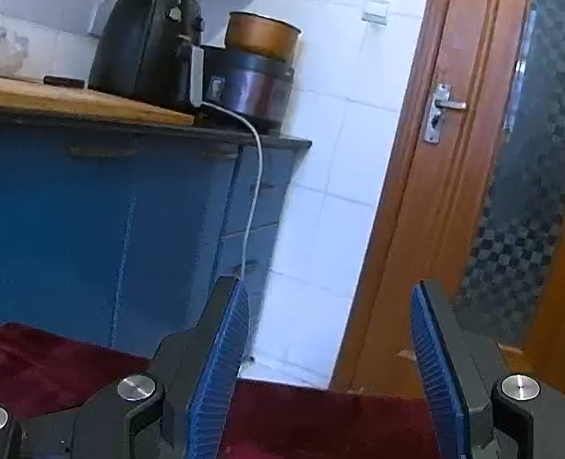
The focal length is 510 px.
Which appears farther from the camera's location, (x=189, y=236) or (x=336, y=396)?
(x=189, y=236)

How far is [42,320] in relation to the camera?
29.87 inches

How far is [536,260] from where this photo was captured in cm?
136.0

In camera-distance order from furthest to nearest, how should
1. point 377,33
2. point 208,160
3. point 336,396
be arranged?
1. point 377,33
2. point 208,160
3. point 336,396

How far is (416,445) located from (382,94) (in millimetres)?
1219

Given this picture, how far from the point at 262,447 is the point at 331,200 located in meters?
1.221

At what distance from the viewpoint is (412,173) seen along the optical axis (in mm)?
1456

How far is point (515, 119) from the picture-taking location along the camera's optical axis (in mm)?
1328

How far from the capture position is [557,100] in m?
1.274

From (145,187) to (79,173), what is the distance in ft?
0.597

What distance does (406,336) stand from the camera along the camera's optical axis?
1530 mm

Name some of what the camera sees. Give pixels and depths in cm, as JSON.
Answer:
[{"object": "dark red cloth", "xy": [337, 426], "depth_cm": 44.1}]

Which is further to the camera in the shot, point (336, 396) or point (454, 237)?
point (454, 237)

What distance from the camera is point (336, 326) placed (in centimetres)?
161.8

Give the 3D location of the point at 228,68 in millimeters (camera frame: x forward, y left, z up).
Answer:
(1357, 158, 445)

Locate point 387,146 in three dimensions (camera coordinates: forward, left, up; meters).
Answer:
(1.482, -0.315, 0.249)

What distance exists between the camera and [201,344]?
0.322ft

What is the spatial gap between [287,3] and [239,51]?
332 millimetres
